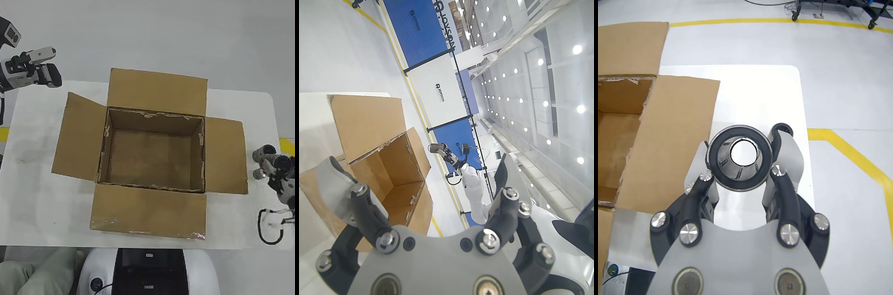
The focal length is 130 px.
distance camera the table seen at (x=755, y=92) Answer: 40.8 cm.
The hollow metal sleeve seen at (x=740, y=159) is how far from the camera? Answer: 35.2 cm.
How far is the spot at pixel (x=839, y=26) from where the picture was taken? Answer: 141.4 cm.
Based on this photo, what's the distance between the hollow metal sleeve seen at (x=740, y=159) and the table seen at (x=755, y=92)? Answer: 21.5 cm.
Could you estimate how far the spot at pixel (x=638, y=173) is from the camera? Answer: 19.1 cm.
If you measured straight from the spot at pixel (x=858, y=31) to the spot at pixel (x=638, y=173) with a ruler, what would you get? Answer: 243.7 cm.
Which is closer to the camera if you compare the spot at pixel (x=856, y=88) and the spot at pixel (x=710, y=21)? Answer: The spot at pixel (x=856, y=88).
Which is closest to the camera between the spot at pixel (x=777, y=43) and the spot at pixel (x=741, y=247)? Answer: The spot at pixel (x=741, y=247).
